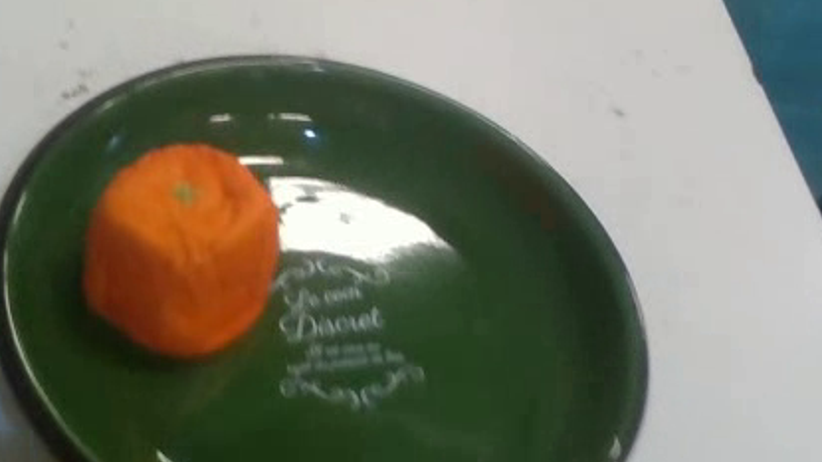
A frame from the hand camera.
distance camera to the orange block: 15 inches
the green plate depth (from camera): 17 inches
